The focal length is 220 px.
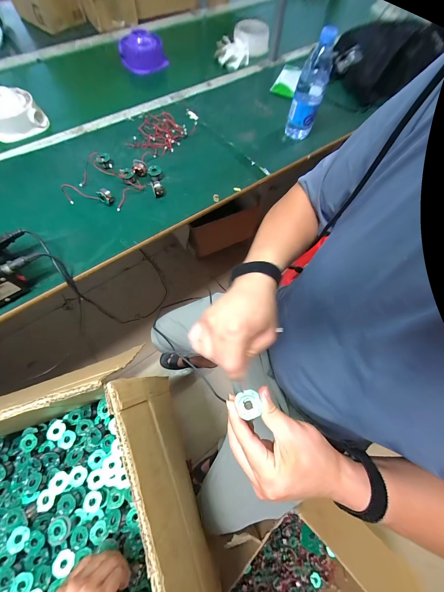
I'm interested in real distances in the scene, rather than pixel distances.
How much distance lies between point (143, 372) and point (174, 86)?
146.0 centimetres

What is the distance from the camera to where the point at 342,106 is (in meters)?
0.75

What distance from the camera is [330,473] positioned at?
223 mm

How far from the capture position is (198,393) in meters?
1.12

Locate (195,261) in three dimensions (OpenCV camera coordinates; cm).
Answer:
(-17.0, -22.1, 140.1)

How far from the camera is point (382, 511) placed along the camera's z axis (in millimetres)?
225

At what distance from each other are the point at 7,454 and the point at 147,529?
0.40m

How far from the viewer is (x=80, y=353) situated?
1.24 m

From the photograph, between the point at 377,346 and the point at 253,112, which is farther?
the point at 253,112

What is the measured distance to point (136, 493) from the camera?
28.6 centimetres

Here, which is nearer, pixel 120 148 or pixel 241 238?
pixel 120 148

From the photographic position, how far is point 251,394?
0.852ft

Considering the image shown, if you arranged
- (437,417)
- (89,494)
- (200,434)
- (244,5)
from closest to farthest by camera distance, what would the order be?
(437,417)
(89,494)
(200,434)
(244,5)

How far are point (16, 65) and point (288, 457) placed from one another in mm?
1266

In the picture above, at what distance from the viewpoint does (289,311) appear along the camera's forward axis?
37.4 centimetres

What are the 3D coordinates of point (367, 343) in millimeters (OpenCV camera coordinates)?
(178, 59, 270)

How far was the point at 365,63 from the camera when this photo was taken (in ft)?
2.39

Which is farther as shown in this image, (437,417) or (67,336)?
(67,336)

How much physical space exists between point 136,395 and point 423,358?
1.246ft

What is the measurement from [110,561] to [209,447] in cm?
73.9

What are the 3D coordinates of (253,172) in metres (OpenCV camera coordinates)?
(0.085, -0.330, 0.591)

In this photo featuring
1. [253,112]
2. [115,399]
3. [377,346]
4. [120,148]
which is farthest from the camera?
[253,112]

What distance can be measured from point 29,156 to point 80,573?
32.67 inches
